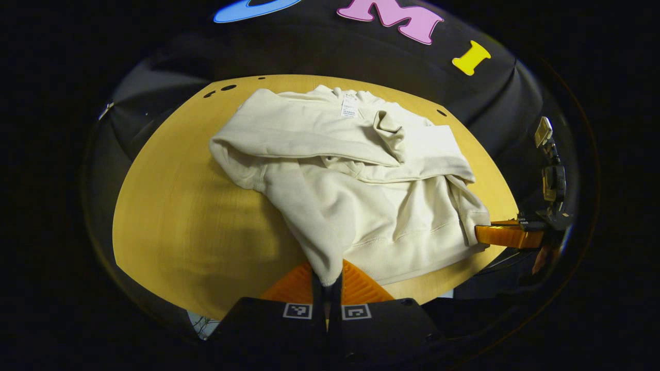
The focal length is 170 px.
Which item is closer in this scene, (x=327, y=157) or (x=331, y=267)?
(x=331, y=267)

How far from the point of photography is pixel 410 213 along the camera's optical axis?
0.192m

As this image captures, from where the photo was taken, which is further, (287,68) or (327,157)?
(287,68)

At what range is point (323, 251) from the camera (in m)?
0.121

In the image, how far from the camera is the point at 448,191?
0.216 meters

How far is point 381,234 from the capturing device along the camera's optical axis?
167mm

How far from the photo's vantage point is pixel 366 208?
0.605ft

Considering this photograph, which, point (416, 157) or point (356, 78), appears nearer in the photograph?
point (416, 157)

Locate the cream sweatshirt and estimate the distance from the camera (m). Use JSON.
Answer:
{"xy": [360, 174], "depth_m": 0.212}

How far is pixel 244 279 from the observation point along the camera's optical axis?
0.440 feet

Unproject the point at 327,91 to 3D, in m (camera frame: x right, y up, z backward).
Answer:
(-0.005, 0.293, -0.366)

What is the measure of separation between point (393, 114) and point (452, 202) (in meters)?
0.288

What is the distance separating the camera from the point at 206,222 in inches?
6.33

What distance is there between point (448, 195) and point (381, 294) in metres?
0.217

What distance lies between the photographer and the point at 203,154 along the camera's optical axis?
217 millimetres

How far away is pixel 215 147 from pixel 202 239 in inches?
5.14

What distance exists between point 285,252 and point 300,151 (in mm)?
130

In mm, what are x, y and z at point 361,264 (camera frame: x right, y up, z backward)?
(33, -87, -150)
